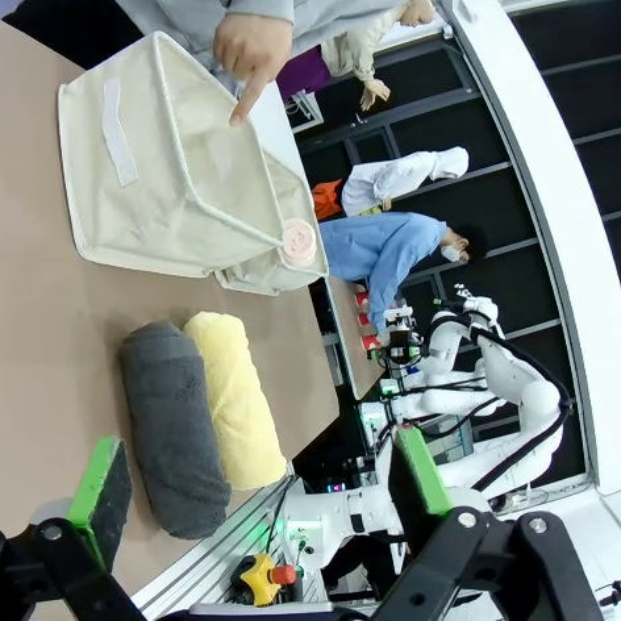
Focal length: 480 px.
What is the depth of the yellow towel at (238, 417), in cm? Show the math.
Physical size ≈ 21.8 cm
Edges: (206, 312), (260, 485)
Size in pixels = √((260 - 206)² + (485 - 312)²) = 181 px
Distance from the camera = focal length × physical size / size in pixels = 480 × 21.8 / 181 = 57.8 cm
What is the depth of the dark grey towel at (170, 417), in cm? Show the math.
Physical size ≈ 20.7 cm
Edges: (150, 324), (196, 538)
Size in pixels = √((196 - 150)² + (538 - 324)²) = 219 px
Distance from the camera = focal length × physical size / size in pixels = 480 × 20.7 / 219 = 45.4 cm
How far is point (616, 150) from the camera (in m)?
3.115
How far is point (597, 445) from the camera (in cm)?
322.1
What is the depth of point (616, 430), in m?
3.158
